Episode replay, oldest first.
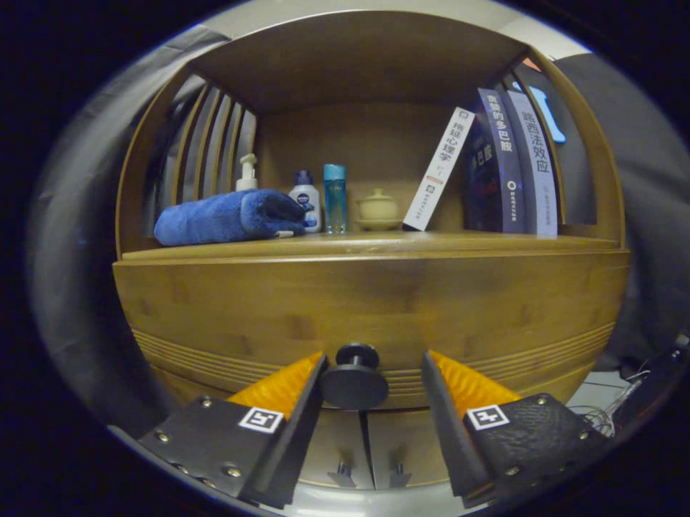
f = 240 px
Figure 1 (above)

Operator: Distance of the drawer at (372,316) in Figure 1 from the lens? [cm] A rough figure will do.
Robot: approximately 14 centimeters
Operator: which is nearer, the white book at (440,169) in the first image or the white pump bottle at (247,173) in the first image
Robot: the white book
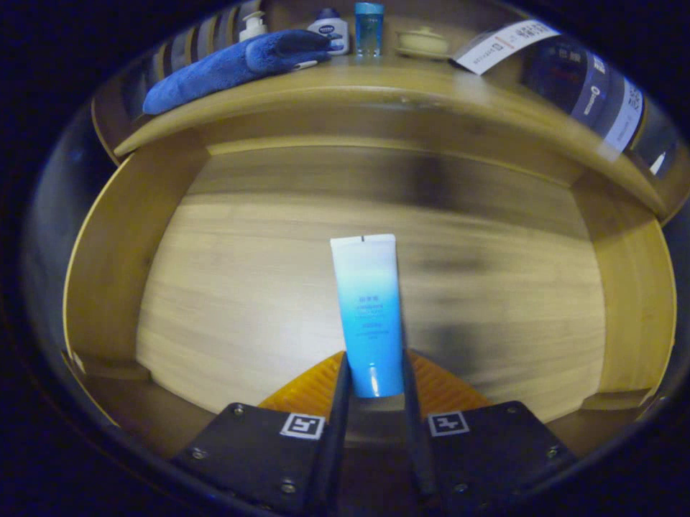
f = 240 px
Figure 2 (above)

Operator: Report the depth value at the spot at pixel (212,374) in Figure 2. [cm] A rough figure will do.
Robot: approximately 15 centimeters
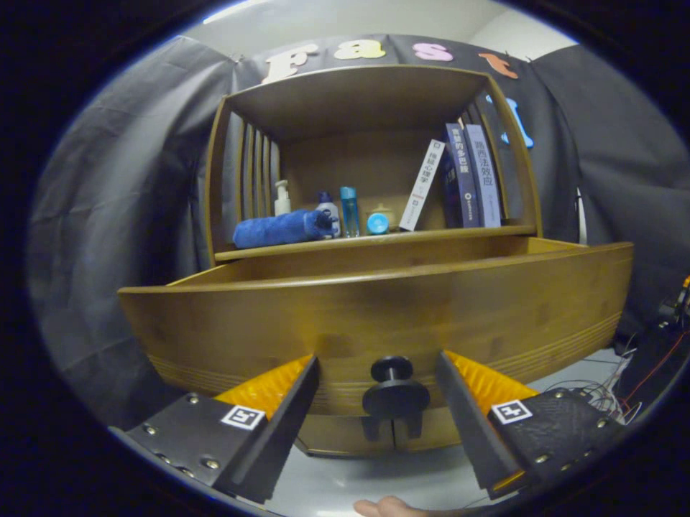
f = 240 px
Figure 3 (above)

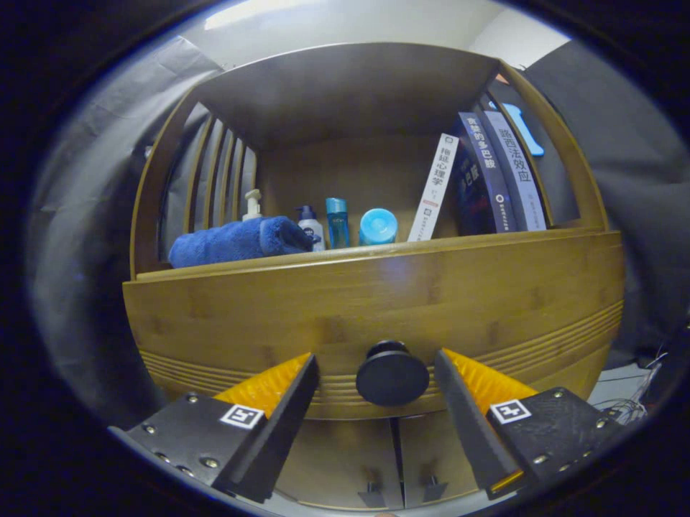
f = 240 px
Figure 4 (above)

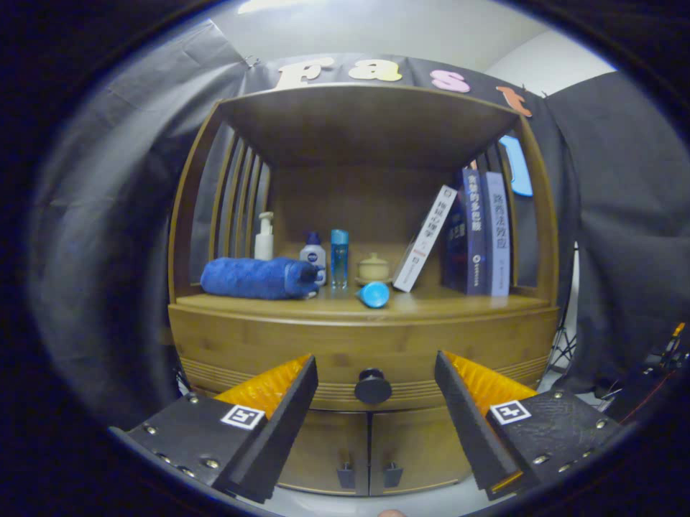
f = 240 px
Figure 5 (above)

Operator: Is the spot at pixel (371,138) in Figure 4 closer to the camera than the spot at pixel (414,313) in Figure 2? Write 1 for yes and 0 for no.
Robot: 0
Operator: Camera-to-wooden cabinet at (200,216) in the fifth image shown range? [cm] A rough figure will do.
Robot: approximately 65 centimeters
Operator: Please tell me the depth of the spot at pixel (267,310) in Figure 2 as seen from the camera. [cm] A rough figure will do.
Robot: approximately 17 centimeters
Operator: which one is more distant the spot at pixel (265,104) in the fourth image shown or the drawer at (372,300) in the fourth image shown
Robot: the spot at pixel (265,104) in the fourth image shown
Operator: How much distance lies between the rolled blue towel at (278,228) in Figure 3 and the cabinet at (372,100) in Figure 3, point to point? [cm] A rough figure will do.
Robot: approximately 41 centimeters
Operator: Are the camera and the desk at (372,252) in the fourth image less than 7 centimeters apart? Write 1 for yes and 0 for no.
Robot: 0
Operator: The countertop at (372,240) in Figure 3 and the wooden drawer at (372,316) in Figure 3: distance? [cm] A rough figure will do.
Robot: approximately 20 centimeters
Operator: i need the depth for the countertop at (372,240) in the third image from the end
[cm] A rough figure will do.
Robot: approximately 33 centimeters
